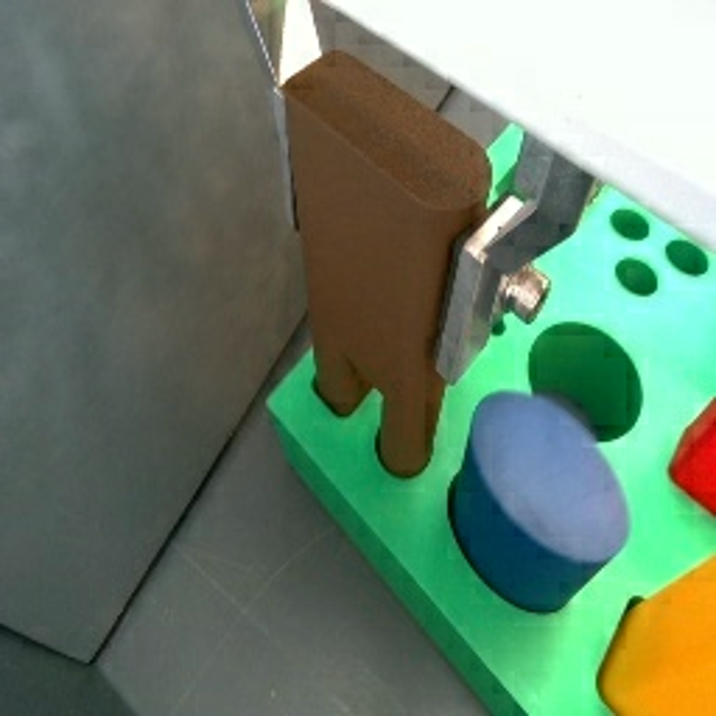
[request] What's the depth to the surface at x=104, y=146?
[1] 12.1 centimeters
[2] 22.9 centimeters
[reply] [2] 22.9 centimeters
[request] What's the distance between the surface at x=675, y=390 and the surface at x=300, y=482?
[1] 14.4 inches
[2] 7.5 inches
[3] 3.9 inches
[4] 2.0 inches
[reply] [2] 7.5 inches
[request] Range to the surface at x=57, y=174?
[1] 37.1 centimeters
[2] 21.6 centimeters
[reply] [2] 21.6 centimeters
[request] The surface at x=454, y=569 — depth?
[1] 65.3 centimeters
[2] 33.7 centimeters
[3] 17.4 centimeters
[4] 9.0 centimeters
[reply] [3] 17.4 centimeters
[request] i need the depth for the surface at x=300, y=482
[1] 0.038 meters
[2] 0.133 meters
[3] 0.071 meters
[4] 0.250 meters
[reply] [4] 0.250 meters
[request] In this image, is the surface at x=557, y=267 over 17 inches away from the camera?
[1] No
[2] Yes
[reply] [1] No
